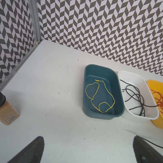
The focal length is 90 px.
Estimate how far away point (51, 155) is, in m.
0.27
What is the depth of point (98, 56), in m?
0.66
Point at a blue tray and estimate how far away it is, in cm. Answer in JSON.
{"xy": [99, 117], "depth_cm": 34.6}
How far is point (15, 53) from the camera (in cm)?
45.3
